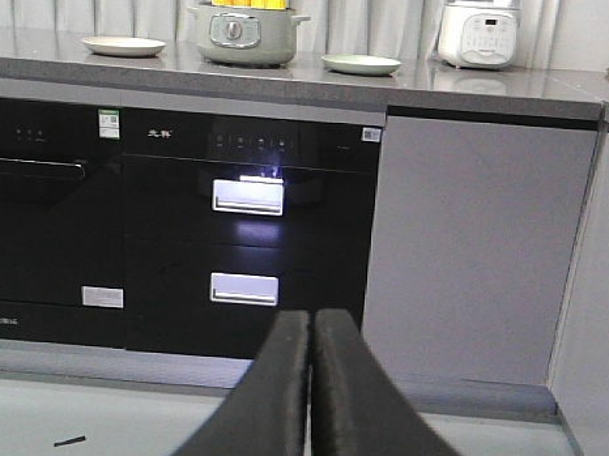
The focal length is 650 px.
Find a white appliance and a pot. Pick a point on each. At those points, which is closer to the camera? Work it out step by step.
White appliance: pixel (478, 30), depth ≈ 177.2 cm
Pot: pixel (234, 34), depth ≈ 156.4 cm
Depths: 156.4 < 177.2
Closer: pot
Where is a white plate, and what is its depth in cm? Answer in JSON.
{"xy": [377, 67], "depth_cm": 162.3}
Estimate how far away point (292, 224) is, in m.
1.515
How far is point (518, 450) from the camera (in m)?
1.575
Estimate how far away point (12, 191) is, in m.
1.532
